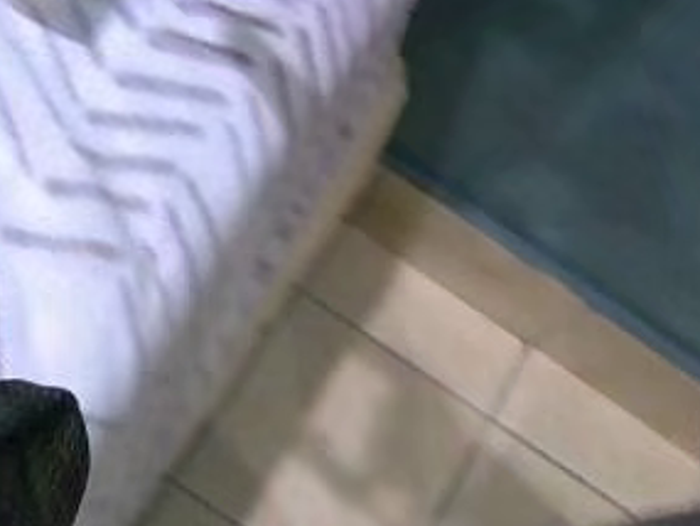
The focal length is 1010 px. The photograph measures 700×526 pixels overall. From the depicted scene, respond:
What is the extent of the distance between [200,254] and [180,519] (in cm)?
42.4

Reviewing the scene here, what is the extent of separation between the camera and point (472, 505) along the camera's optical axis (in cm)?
77.5

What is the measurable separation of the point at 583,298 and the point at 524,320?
0.203ft

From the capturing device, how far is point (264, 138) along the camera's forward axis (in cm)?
32.8

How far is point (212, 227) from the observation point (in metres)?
0.31

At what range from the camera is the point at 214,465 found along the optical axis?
715mm

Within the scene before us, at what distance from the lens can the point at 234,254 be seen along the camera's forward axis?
0.34 m

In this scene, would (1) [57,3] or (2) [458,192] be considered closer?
(1) [57,3]

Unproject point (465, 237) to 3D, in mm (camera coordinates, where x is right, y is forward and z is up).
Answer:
(91, 797, 20)

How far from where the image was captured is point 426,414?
31.15 inches

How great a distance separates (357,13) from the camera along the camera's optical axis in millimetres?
364

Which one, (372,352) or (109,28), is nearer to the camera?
(109,28)

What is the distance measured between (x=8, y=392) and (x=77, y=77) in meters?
0.20

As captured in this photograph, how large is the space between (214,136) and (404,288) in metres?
0.53

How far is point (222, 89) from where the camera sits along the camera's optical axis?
1.020ft

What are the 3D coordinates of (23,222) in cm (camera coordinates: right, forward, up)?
(-8.8, 26.6, 1.1)

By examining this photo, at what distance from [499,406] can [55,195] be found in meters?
0.59

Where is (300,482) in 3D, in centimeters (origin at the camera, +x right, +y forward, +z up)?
(-3.7, 73.4, -16.4)

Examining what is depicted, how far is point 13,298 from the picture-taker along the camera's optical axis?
260 millimetres

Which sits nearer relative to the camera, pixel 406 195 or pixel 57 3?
pixel 57 3

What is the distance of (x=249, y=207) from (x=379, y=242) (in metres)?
0.51
